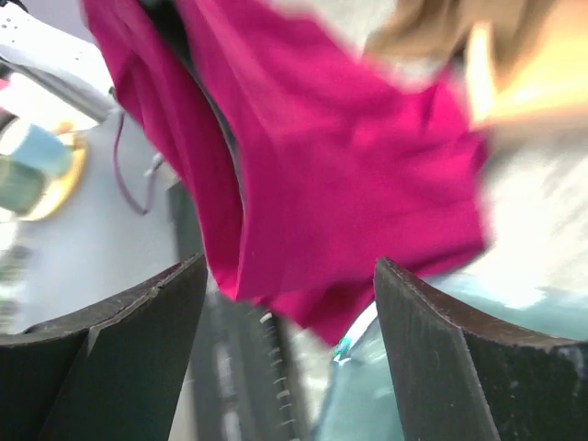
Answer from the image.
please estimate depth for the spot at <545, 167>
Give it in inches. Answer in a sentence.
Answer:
The distance from the camera to the spot at <545, 167> is 12.7 inches.
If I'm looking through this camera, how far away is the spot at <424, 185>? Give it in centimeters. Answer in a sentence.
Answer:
The spot at <424, 185> lies at roughly 31.4 centimeters from the camera.
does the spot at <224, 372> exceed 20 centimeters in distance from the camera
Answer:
Yes
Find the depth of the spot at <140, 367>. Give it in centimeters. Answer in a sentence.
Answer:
Seen from the camera, the spot at <140, 367> lies at a depth of 8.9 centimeters.
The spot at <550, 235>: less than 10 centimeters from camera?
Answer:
No
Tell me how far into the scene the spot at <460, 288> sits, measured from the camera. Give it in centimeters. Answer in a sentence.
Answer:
The spot at <460, 288> sits 31.5 centimeters from the camera.
